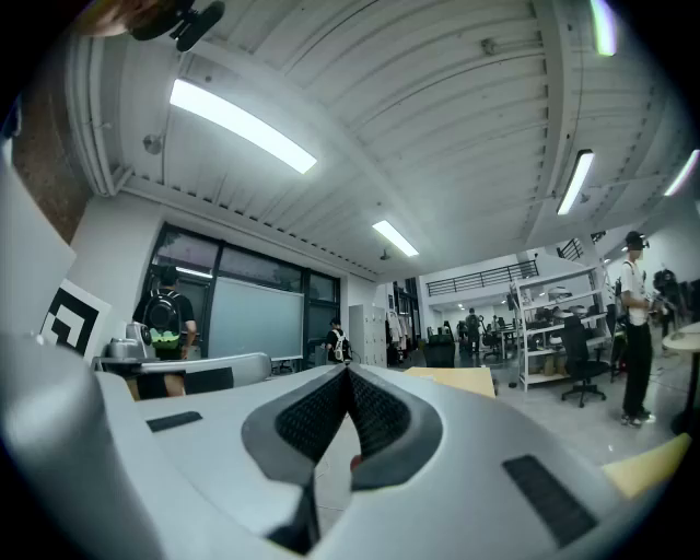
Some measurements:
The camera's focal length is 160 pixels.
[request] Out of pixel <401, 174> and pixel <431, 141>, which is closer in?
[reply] Pixel <431, 141>
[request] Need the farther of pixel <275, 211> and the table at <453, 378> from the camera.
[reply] Pixel <275, 211>
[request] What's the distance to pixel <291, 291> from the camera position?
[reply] 2.96 meters
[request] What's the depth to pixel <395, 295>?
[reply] 5.60 meters
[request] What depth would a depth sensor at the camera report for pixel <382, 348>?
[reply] 3.51 meters
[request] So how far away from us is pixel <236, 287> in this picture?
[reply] 2.22 meters
